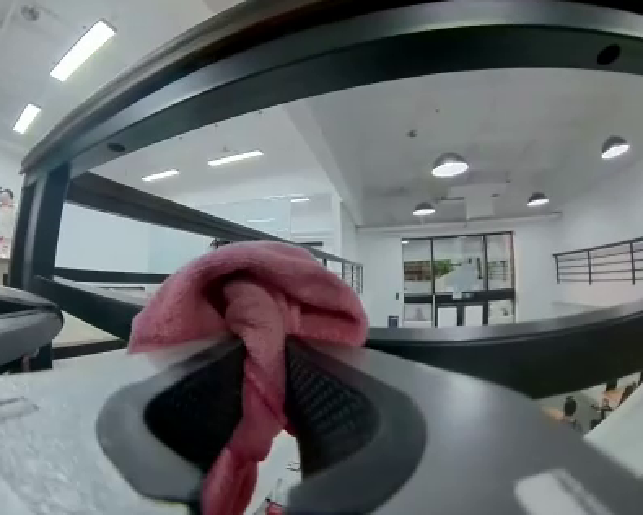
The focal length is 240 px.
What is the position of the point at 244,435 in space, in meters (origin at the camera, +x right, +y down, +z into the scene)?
(-0.032, 0.086, 0.103)

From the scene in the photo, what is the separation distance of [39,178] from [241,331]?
429mm

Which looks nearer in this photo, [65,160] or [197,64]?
[197,64]

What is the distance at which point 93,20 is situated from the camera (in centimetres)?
113.0

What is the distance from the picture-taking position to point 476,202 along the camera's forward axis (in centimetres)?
531.7

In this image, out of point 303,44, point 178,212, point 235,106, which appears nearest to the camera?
point 303,44

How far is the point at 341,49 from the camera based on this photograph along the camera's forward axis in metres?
0.114

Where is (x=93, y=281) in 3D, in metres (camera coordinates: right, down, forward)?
(-0.512, 0.078, 0.419)

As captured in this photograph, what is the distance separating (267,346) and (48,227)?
385 mm

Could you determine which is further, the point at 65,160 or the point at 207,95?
the point at 65,160

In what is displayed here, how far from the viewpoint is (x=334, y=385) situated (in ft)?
0.292

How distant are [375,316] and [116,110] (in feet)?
23.505

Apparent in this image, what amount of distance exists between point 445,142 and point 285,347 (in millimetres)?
4401

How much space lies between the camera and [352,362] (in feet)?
0.303

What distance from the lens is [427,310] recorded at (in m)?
6.801

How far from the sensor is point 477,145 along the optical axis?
3662 mm

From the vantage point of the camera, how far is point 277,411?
0.108m

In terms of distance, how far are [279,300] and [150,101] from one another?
0.632ft

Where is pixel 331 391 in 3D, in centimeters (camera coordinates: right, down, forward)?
(0.5, 5.0, 9.0)

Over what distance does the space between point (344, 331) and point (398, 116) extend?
11.792 ft

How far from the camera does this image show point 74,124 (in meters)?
0.170

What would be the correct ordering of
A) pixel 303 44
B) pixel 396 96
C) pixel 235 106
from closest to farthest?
pixel 303 44 → pixel 235 106 → pixel 396 96
